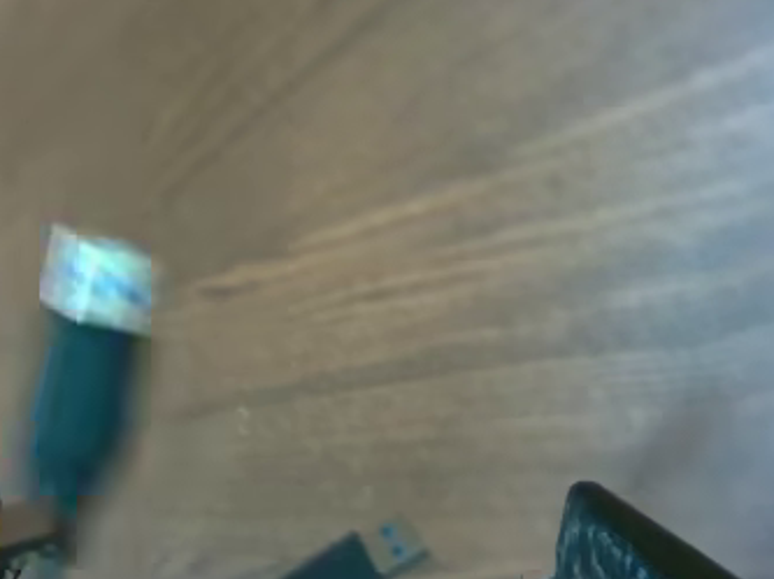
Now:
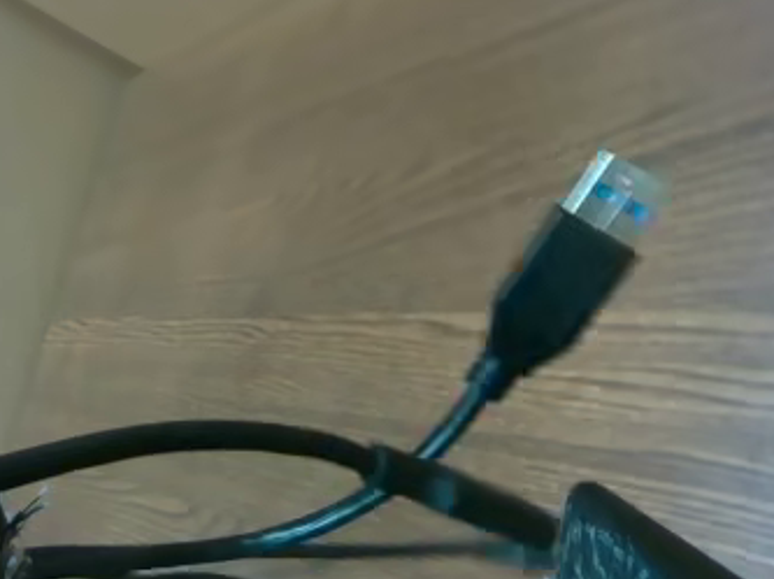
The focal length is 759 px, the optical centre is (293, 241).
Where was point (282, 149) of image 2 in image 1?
[28, 155]
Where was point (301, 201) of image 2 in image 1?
[61, 203]
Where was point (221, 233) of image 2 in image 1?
[6, 262]
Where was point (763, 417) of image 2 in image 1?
[505, 281]
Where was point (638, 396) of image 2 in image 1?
[399, 298]
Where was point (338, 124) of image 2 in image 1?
[66, 111]
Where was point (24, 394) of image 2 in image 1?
out of view
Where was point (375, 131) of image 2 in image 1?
[100, 106]
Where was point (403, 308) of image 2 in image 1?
[181, 282]
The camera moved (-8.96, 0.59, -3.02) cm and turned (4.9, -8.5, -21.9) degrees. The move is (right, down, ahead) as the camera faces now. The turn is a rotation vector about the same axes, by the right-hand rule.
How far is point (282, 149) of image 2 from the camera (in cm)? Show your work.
Match in image 1: (28, 155)
Lens distortion: small
Corrected for the turn = (28, 155) rotated by (-4.9, 8.5, 21.9) degrees = (185, 153)
Disparity in x = 185 − 282 = -97 px
Pixels from centre = 185 − 293 = -108 px
Depth = (focal length × move right − pixels from centre × move ahead) / disparity = (759 × (-8.96) − (-108) × (-3.02)) / (-97) = (-6800.64 − 326.16) / (-97) = -7126.8 / (-97) = 73.5 cm
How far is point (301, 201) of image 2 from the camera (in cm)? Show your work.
Match in image 1: (61, 203)
Lens distortion: small
Corrected for the turn = (61, 203) rotated by (-4.9, 8.5, 21.9) degrees = (195, 207)
Disparity in x = 195 − 301 = -106 px
Pixels from centre = 195 − 293 = -98 px
Depth = (focal length × move right − pixels from centre × move ahead) / disparity = (759 × (-8.96) − (-98) × (-3.02)) / (-106) = (-6800.64 − 295.96) / (-106) = -7096.6 / (-106) = 66.9 cm
